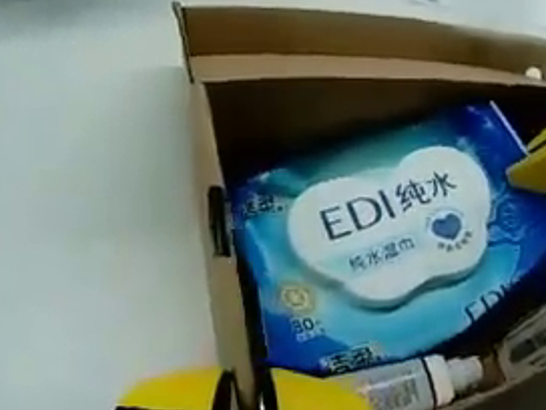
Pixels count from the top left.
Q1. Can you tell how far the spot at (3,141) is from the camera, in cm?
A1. 26.5 cm

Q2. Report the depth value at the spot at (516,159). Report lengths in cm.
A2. 20.6 cm

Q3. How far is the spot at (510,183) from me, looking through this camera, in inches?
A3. 8.0 in

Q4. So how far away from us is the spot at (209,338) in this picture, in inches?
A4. 8.0 in

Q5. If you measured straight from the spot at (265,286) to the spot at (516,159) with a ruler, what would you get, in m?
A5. 0.151 m

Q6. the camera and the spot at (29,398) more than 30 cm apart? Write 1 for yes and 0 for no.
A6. 0

